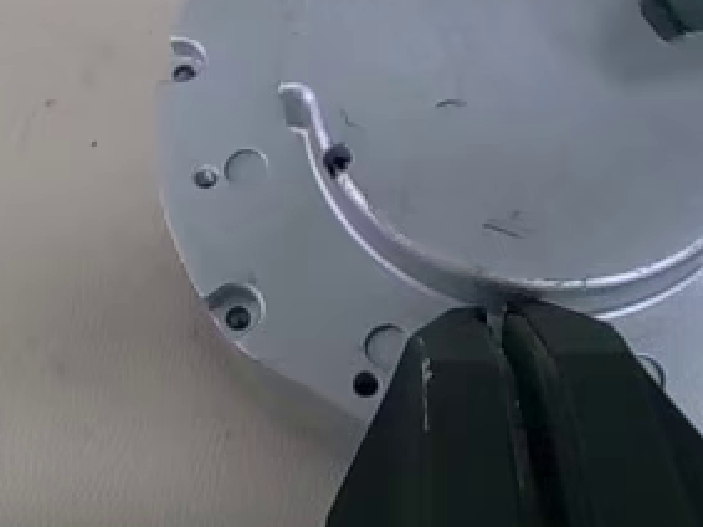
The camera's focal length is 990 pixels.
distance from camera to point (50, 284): 0.13 metres.
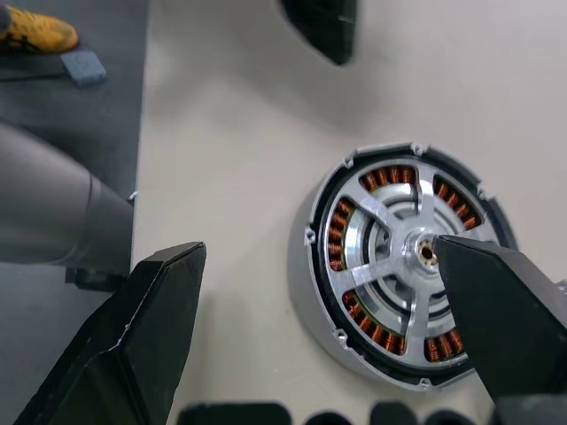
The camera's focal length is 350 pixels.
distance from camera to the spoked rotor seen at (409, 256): 0.13 metres.
